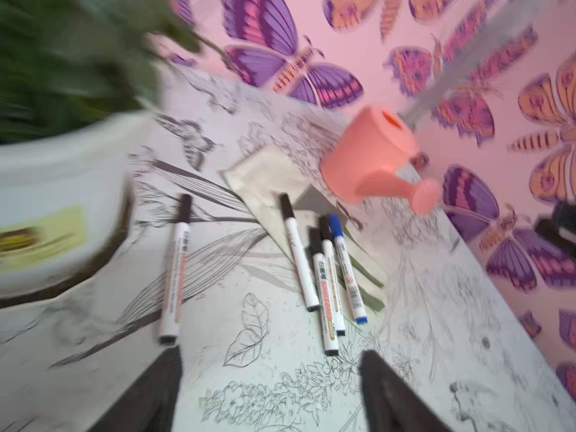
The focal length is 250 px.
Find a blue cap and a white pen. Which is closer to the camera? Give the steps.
Blue cap: pixel (335, 226), depth: about 34.7 cm
White pen: pixel (290, 222), depth: about 30.7 cm
Compare the depths: 30.7 < 34.7
Closer to the camera: white pen
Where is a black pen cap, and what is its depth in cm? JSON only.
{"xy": [185, 200], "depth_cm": 27.5}
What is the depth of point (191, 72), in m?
0.407
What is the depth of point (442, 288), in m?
0.430
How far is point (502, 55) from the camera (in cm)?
54.5
